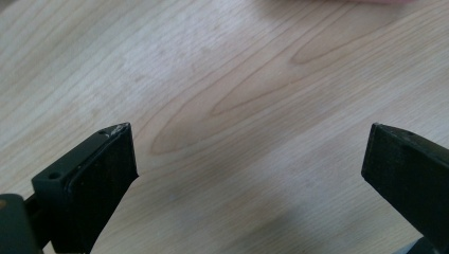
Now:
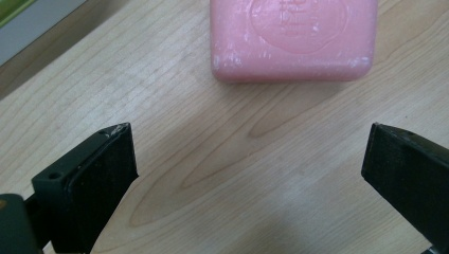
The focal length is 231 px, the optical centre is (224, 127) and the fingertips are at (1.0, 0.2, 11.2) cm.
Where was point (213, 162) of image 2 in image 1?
[249, 88]
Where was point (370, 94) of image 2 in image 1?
[434, 25]
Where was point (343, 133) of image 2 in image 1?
[396, 69]
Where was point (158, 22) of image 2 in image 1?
out of view
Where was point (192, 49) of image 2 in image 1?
out of view
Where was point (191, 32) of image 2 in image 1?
out of view
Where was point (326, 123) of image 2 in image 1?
[379, 55]
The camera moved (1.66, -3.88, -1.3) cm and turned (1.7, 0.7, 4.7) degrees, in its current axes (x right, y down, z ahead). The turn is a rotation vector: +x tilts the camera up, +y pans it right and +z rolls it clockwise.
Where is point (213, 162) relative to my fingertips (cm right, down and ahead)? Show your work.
In image 1: (249, 88)
Lens distortion: small
With the camera's turn undone = (249, 88) rotated by (-1.7, -0.7, -4.7) degrees = (243, 93)
Disparity in y = 93 − 162 = -69 px
Pixels from centre = 93 − 127 = -34 px
Depth = (focal length × move down − pixels from centre × move ahead) / disparity = (231 × (-3.88) − (-34) × (-1.3)) / (-69) = (-896.28 − 44.2) / (-69) = -940.48 / (-69) = 13.6 cm
Right of the camera = (x − centre x) × depth / focal length = (213 − 224) × 13.6 / 231 = -0.6 cm
Down from the camera = (y − centre y) × depth / focal length = (162 − 127) × 13.6 / 231 = 2.1 cm
From the fingertips = (right, down, depth) − fingertips = (-0.6, 2.1, 13.6) − (1.0, 0.2, 11.2) = (-1.6, 1.9, 2.4) cm
If I closed now, would that point be between the fingertips? no
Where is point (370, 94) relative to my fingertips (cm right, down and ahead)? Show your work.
In image 1: (434, 25)
Lens distortion: small
With the camera's turn undone = (434, 25) rotated by (-1.7, -0.7, -4.7) degrees = (418, 18)
Disparity in y = 18 − 94 = -76 px
Pixels from centre = 18 − 127 = -109 px
Depth = (focal length × move down − pixels from centre × move ahead) / disparity = (231 × (-3.88) − (-109) × (-1.3)) / (-76) = (-896.28 − 141.7) / (-76) = -1037.98 / (-76) = 13.7 cm
Right of the camera = (x − centre x) × depth / focal length = (370 − 224) × 13.7 / 231 = 8.7 cm
Down from the camera = (y − centre y) × depth / focal length = (94 − 127) × 13.7 / 231 = -2.0 cm
From the fingertips = (right, down, depth) − fingertips = (8.7, -2.0, 13.7) − (1.0, 0.2, 11.2) = (7.7, -2.2, 2.5) cm
If I closed now, would that point be between the fingertips? no
